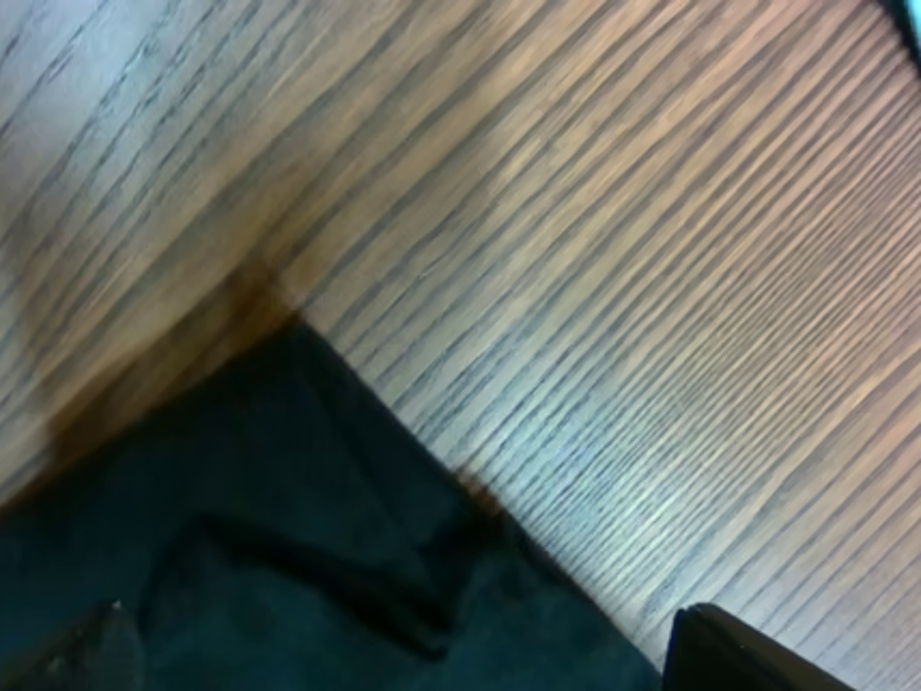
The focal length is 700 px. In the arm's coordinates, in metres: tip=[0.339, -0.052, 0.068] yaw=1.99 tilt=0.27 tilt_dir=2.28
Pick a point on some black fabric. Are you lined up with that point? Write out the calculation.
Black fabric: at (373, 638)
Going straight down, the gripper lands at: (324, 433)
Error right in the image ≈ 0.010 m
Error up in the image ≈ -0.057 m
Image right, in the arm's axes = (cos(yaw), sin(yaw)) = (cos(1.99), sin(1.99)) = (-0.407, 0.913)
Image up, in the arm's axes = (-sin(yaw), cos(yaw)) = (-0.913, -0.407)
Move = error right × image right + error up × image up = 0.010 × (-0.407, 0.913) + (-0.057) × (-0.913, -0.407) = (0.048, 0.032) m
Target = tip + move = (0.339, -0.052) + (0.048, 0.032) = (0.387, -0.020) m
Distance to move = √(0.048² + 0.032²) = 0.058 m
Lined up (within 0.02 m)? 0.058 ≥ 0.02, so no
